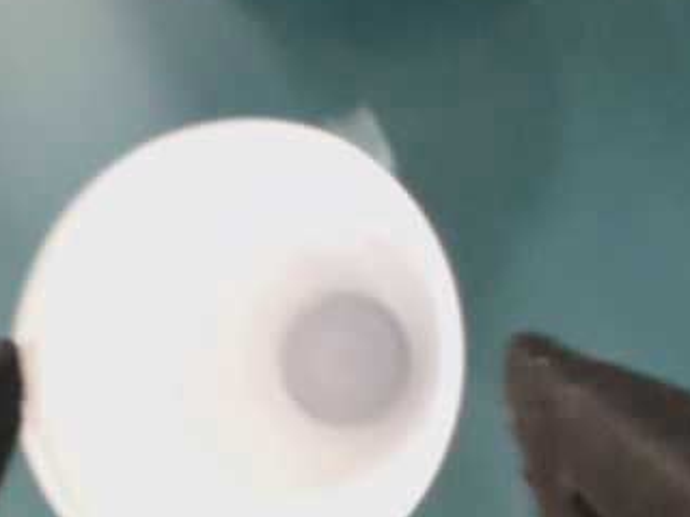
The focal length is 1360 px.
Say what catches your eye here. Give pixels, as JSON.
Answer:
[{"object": "cup", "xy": [242, 356]}]

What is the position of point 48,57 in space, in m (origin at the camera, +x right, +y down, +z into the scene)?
(-0.071, -0.048, 0.327)

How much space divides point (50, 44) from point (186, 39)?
35mm

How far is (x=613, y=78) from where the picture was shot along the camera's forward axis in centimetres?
29.1

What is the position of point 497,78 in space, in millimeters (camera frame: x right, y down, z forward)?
(33, -39, 297)

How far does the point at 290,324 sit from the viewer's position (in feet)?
0.96

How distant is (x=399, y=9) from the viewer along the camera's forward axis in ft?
1.00

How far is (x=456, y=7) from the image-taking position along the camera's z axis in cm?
30.2

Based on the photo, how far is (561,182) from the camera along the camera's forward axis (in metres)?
0.29

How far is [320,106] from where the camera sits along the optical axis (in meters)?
0.31

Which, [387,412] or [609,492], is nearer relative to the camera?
[609,492]

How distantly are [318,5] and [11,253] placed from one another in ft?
0.30

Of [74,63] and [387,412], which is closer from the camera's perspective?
[387,412]

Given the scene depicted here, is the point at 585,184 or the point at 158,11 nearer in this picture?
the point at 585,184

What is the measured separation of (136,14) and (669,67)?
0.403 feet

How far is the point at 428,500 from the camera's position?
290 mm

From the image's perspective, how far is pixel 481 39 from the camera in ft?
0.98
